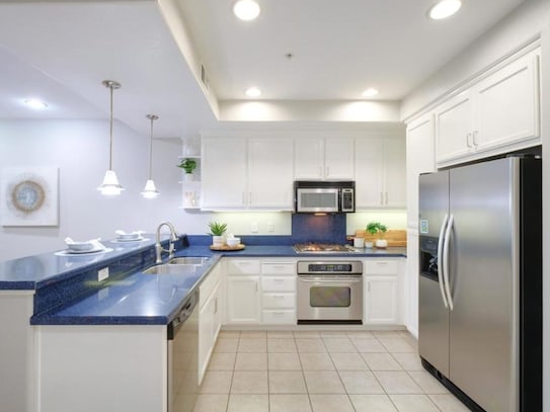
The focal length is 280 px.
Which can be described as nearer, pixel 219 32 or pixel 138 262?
pixel 219 32

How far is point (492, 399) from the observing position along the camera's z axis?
1742 mm

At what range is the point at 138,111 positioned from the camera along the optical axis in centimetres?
265

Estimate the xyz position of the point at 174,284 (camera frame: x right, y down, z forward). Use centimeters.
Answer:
(-65, 51, 177)

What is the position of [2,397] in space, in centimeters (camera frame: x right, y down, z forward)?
(-123, 86, 118)

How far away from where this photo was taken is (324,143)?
11.6 ft

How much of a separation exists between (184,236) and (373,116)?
9.06 ft

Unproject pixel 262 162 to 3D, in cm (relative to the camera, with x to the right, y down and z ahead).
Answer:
(-16, -54, 348)

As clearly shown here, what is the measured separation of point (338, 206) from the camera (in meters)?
3.43

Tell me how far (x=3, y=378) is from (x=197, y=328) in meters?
0.96

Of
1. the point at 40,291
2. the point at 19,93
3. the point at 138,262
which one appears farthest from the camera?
the point at 19,93

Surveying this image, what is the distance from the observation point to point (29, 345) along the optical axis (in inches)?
47.2

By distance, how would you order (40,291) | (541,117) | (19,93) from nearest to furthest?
(40,291) → (541,117) → (19,93)

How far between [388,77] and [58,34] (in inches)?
100

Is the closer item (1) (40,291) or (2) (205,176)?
(1) (40,291)

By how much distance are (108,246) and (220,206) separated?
1.38 meters

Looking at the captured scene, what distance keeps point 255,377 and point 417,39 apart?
2.87 m

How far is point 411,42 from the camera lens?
2.10 m

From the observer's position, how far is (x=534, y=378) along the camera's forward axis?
1.63m

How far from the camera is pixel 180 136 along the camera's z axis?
361 cm

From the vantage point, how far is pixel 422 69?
8.24ft

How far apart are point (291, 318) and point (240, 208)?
55.8 inches

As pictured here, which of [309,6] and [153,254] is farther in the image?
[153,254]
